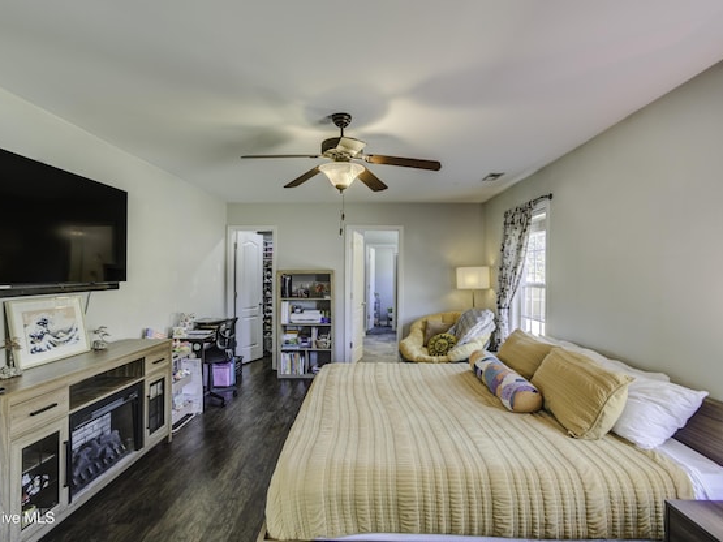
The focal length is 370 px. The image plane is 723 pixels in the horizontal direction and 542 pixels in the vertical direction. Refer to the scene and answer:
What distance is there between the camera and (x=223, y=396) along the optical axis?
13.5 ft

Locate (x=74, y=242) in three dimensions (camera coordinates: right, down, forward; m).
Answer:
(-2.01, -0.20, 2.54)

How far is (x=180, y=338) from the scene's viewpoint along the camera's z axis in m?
3.78

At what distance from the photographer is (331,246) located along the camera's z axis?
5.51m

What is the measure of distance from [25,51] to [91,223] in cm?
122

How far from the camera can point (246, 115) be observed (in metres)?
2.42

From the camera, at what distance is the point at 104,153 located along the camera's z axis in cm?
297

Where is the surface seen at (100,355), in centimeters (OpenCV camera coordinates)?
(-183, 59, 255)

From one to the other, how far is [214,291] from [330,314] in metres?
1.66

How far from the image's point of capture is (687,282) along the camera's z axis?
207cm

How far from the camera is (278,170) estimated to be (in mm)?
3702

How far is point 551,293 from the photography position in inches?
139

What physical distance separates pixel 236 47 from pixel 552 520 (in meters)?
2.52

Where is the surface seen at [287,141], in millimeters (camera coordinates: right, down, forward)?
(-590, -1024, 2893)

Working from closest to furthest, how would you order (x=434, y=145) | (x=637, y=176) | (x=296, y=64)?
(x=296, y=64), (x=637, y=176), (x=434, y=145)

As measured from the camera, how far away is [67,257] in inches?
97.3

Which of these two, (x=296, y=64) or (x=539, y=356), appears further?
(x=539, y=356)

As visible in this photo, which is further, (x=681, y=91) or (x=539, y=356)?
(x=539, y=356)

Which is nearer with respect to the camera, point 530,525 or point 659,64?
point 530,525

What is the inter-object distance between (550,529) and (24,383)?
2630 millimetres

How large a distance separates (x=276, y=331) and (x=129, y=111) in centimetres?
348

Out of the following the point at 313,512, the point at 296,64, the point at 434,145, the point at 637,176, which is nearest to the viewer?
the point at 313,512

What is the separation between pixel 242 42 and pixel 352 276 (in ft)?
13.1
